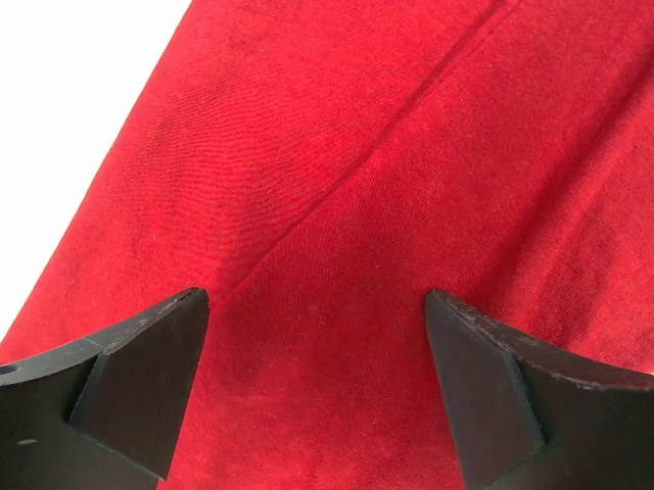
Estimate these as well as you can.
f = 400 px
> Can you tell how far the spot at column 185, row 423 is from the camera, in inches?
roughly 7.2 in
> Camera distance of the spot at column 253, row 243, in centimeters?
roughly 15.5 cm
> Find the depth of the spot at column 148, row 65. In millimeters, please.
roughly 154 mm
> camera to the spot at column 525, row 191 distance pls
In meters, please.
roughly 0.128 m
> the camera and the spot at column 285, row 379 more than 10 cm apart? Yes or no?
yes
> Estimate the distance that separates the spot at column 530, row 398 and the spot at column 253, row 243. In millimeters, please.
roughly 110 mm
